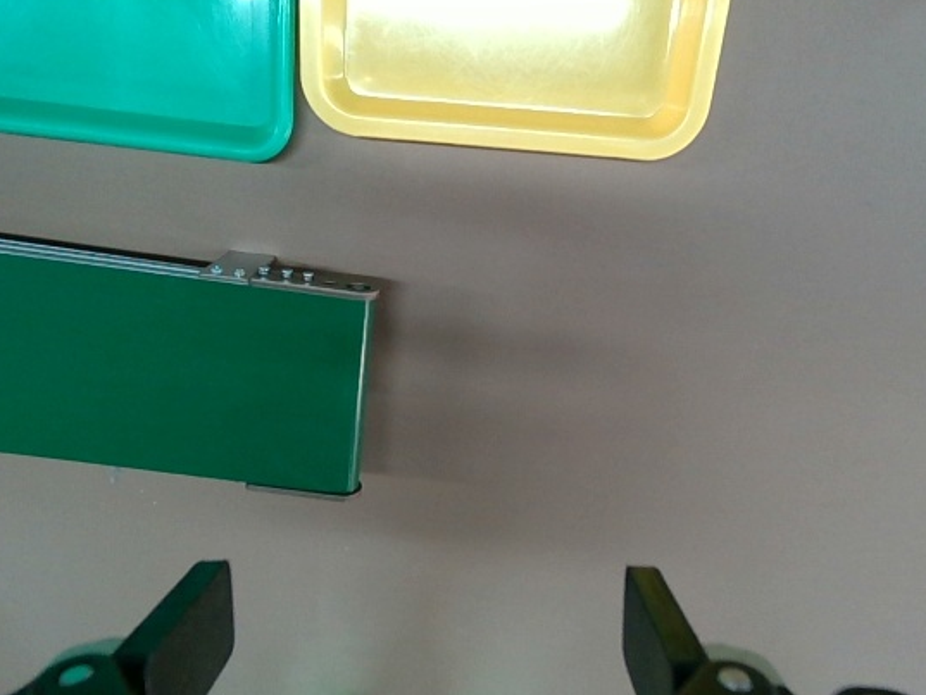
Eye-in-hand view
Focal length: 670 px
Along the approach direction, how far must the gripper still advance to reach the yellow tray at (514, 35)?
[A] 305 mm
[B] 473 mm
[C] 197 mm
A
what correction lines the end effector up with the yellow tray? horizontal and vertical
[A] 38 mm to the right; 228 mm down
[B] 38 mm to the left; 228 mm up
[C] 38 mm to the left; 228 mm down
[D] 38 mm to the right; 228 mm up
D
